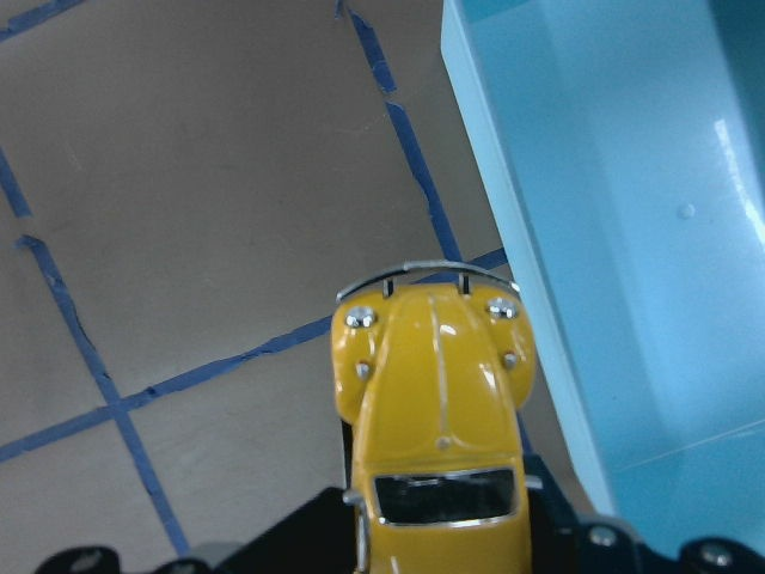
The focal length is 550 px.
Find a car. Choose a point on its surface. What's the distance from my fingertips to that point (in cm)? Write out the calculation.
Where the fingertips would meet: pixel (427, 490), depth ≈ 16.0 cm
Car: pixel (434, 353), depth ≈ 12.5 cm
Forward = object depth − fingertip depth = 12.5 − 16.0 = -3.5 cm
Right of the fingertips ≈ -0.1 cm
Down from the fingertips ≈ -4.4 cm
Total distance = √(forward² + right² + down²) = √((-3.5)² + (-0.1)² + (-4.4)²) = 5.6 cm
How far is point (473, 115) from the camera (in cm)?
28.7
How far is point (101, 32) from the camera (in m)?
0.325
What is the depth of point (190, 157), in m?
0.336
